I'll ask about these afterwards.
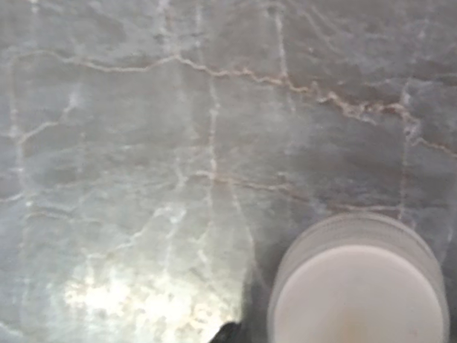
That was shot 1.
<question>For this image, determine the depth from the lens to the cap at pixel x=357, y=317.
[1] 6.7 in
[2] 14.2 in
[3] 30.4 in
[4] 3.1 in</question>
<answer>4</answer>
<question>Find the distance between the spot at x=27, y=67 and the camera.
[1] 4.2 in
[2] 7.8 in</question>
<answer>1</answer>
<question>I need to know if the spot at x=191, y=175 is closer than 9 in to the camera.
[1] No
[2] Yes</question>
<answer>2</answer>
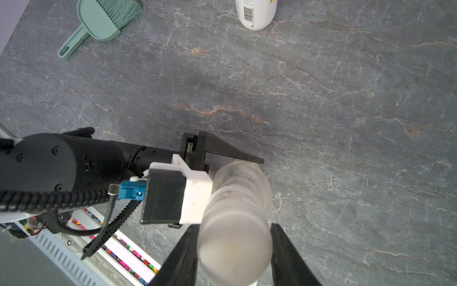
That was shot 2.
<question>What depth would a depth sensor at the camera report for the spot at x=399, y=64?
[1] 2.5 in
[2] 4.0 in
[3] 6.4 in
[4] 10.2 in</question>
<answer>4</answer>
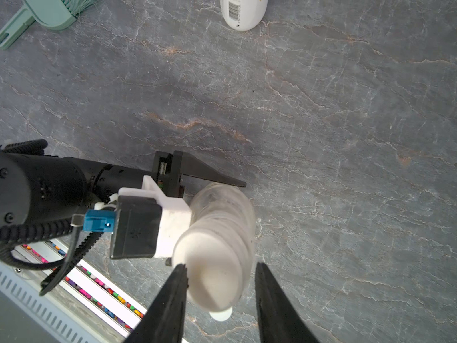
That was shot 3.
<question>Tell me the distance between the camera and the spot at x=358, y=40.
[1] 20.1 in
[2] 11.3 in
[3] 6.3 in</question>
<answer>2</answer>
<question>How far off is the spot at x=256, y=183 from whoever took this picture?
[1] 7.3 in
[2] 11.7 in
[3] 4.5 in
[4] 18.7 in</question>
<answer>2</answer>
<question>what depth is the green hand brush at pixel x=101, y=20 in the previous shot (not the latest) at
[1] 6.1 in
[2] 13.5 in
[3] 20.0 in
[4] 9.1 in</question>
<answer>2</answer>
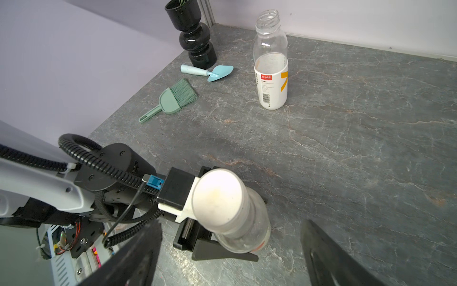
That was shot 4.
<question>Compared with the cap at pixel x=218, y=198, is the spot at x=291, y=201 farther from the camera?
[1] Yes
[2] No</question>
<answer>1</answer>
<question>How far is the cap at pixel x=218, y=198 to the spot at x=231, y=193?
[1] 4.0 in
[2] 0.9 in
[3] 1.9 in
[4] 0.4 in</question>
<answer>4</answer>
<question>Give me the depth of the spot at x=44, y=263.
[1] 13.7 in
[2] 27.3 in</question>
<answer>1</answer>
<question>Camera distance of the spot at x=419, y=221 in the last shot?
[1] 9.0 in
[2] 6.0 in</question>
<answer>1</answer>
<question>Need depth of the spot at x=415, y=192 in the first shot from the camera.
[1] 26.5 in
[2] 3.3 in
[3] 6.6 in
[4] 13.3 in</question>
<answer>2</answer>
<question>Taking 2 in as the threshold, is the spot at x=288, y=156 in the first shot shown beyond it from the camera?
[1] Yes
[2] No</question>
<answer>1</answer>
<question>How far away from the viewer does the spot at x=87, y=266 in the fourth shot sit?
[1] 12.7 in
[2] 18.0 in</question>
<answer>1</answer>
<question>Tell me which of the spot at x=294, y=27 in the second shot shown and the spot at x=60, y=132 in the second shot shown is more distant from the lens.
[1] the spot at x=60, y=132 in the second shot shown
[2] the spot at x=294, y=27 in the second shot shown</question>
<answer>1</answer>
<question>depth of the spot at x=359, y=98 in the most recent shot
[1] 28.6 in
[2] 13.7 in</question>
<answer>2</answer>
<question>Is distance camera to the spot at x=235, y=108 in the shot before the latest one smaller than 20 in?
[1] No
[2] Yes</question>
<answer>2</answer>
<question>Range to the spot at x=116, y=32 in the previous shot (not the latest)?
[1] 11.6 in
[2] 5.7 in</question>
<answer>1</answer>
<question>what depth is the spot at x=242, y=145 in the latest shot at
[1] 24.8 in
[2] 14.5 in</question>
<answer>2</answer>
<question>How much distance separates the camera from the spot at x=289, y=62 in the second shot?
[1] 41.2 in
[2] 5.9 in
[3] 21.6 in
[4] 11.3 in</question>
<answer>4</answer>
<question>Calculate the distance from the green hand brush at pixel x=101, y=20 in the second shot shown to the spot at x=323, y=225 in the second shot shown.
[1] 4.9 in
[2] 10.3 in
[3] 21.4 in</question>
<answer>3</answer>
